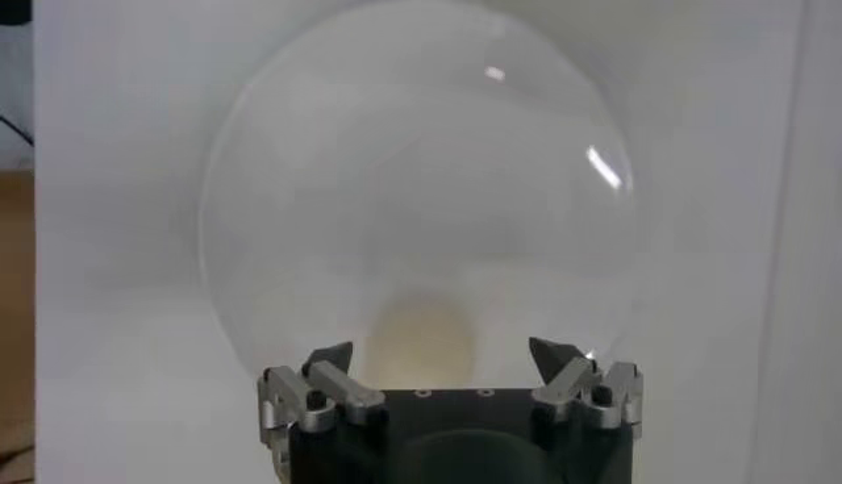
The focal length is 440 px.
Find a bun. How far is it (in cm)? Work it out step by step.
Position in the image: (420, 342)
Opposite edges: (360, 345), (474, 342)
Size in pixels = √((474 − 360)² + (345 − 342)²) = 114 px
True size ≈ 8.7 cm
Distance from the camera = focal length × true size / size in pixels = 440 × 8.7 / 114 = 33.6 cm
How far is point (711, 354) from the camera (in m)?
0.40
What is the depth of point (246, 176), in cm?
27.0
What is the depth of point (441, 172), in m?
0.32
